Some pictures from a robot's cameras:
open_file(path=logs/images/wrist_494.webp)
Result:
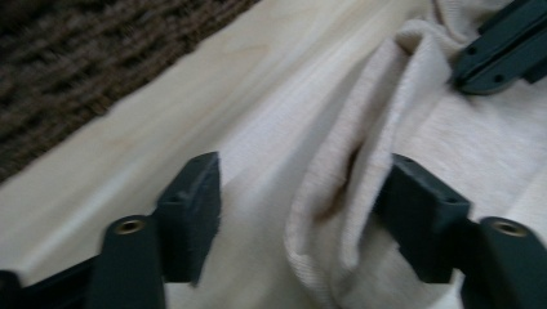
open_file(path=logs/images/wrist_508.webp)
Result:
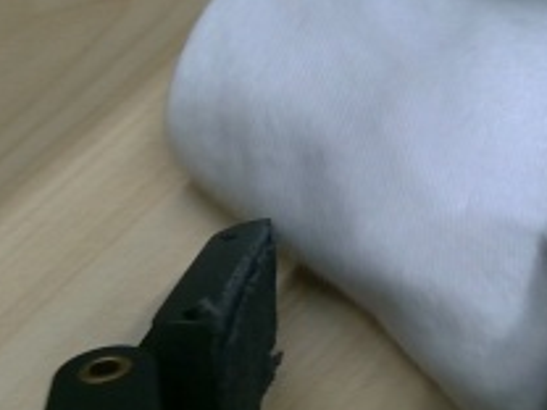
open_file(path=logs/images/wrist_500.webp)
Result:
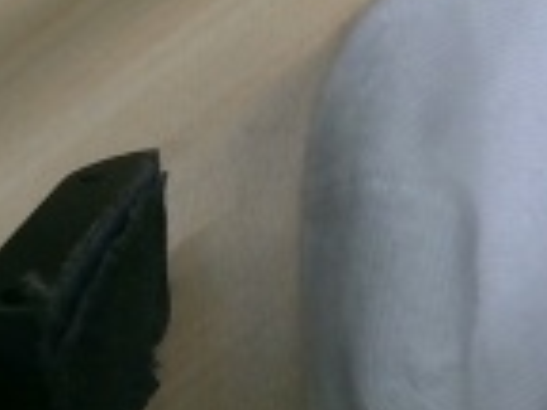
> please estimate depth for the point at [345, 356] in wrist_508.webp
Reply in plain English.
That's 0.107m.
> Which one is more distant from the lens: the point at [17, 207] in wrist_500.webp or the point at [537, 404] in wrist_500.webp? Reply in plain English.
It's the point at [17, 207] in wrist_500.webp.
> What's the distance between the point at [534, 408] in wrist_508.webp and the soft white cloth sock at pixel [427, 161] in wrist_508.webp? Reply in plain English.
Best guess: 0.041m.
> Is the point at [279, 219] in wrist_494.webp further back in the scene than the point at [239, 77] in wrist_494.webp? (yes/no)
no
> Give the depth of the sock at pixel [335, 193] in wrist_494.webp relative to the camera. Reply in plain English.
Close to 0.094m.
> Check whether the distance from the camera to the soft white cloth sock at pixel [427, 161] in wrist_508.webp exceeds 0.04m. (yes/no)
yes
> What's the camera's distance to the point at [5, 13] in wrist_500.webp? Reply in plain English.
It's 0.128m away.
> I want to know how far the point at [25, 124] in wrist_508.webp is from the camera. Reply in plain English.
0.136m.
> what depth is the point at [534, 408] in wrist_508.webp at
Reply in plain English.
The point at [534, 408] in wrist_508.webp sits about 0.077m away.
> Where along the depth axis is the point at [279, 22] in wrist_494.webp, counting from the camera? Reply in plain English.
0.153m.
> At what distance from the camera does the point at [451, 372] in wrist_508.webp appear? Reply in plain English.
It's about 0.087m away.
